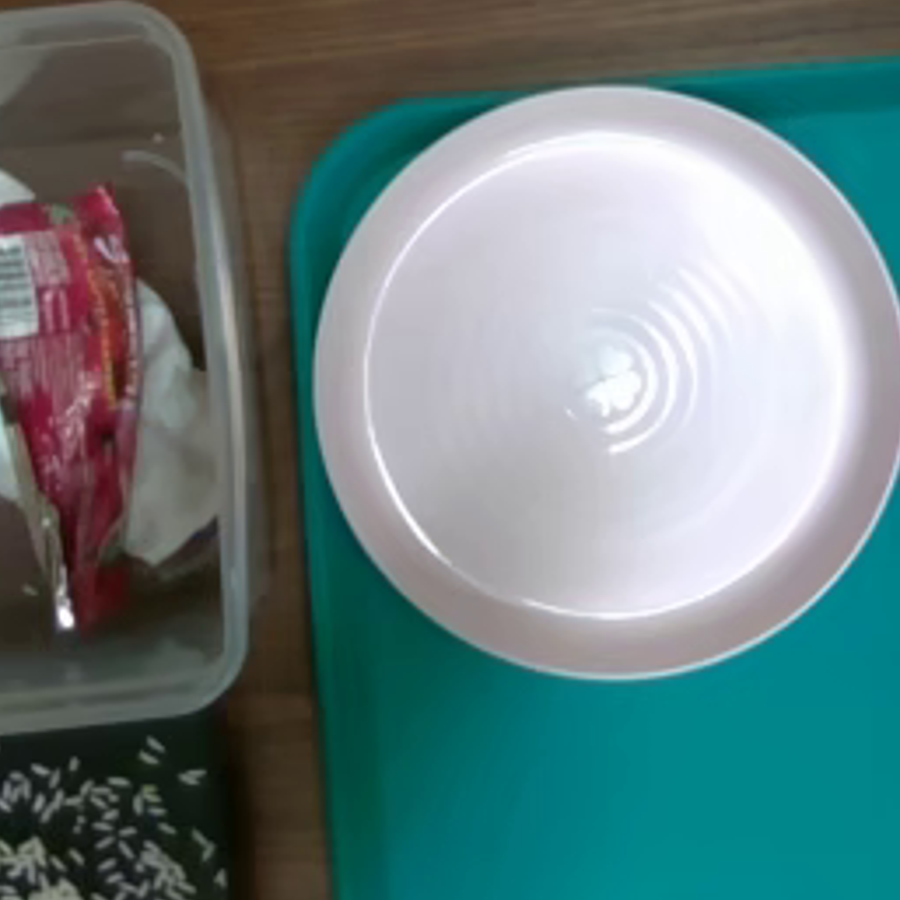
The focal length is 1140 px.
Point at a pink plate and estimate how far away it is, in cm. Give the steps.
Location: (614, 383)
Opposite edges: (612, 89), (612, 677)
Apparent size = 677 - 89 = 588 px
True size ≈ 18.9 cm
Distance from the camera = focal length * true size / apparent size = 1140 * 18.9 / 588 = 36.6 cm
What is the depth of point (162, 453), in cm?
37.4
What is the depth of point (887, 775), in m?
0.371
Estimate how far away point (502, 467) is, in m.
0.378
